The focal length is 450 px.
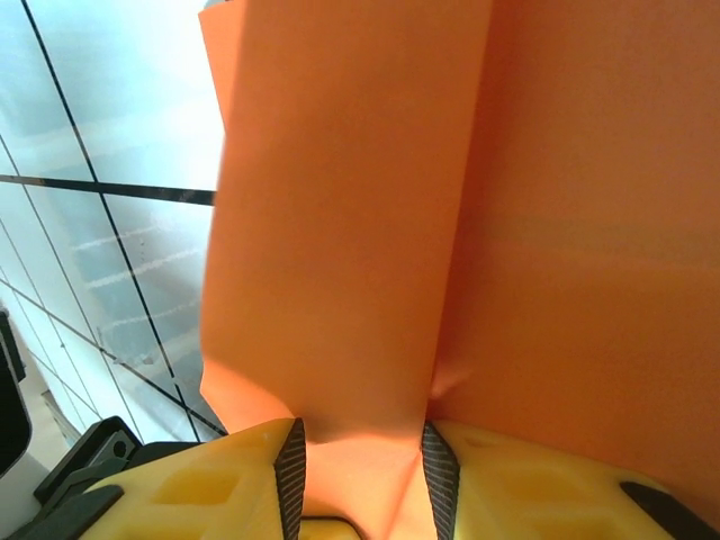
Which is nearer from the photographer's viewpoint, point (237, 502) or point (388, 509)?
point (237, 502)

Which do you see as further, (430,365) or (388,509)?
(388,509)

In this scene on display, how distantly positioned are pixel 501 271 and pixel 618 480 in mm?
34

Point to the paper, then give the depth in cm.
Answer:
[360,225], 8.3 cm

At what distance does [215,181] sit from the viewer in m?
0.11

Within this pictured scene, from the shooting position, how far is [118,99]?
0.393 feet

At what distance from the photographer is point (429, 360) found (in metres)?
0.08

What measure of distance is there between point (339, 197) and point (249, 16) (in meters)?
0.04

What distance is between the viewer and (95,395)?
33.9 cm

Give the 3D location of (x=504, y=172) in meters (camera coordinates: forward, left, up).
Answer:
(0.061, -0.020, 0.014)

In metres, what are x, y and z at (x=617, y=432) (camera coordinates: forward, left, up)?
(0.065, -0.038, -0.023)

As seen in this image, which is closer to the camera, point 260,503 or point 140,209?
point 260,503

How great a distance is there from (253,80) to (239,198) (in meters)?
0.03

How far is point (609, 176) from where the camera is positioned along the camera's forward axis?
5.2cm

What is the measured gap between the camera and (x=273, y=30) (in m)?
0.07

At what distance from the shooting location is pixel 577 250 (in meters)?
0.06

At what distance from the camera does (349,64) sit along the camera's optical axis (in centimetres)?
7.1

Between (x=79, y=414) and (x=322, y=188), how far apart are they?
0.49m
